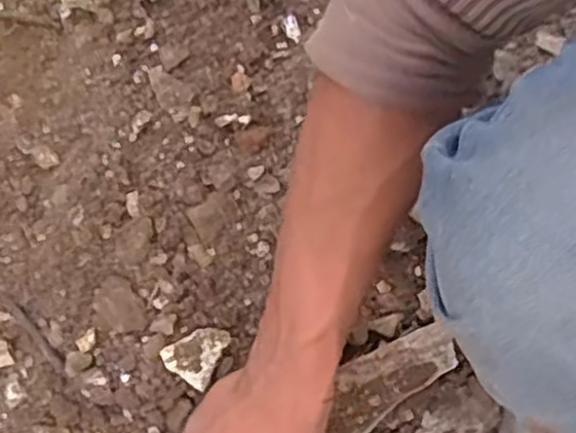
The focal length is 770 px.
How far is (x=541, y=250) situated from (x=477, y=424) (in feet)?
1.389

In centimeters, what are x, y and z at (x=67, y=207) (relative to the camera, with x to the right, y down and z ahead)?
(-19.4, -0.7, 67.7)

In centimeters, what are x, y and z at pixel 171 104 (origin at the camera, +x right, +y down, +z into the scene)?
(-9.9, -9.5, 66.6)

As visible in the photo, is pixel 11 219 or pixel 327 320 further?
pixel 11 219

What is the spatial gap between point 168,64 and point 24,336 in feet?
0.883

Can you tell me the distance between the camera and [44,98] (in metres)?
0.710

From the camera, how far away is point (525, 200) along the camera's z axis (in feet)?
0.716

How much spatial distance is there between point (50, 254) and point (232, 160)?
0.588 ft

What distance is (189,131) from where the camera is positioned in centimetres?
66.6

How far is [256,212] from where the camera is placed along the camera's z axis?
64.8 centimetres

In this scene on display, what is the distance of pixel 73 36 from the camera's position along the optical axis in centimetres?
69.8

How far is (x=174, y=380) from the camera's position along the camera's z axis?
61.2cm

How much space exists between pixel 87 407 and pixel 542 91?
1.606ft

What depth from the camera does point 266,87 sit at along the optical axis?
68.2 centimetres

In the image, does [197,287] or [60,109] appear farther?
[60,109]

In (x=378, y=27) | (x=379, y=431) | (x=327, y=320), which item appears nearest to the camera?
(x=378, y=27)

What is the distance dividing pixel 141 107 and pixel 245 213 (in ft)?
0.437

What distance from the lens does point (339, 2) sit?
1.358ft

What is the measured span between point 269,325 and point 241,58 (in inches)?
11.74

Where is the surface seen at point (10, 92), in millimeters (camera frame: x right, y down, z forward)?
(-252, -112, 709)

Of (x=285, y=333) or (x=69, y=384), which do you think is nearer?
(x=285, y=333)

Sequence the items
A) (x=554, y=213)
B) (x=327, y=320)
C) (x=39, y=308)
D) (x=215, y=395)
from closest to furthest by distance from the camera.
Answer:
1. (x=554, y=213)
2. (x=327, y=320)
3. (x=215, y=395)
4. (x=39, y=308)

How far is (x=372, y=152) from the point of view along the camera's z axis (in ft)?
1.390
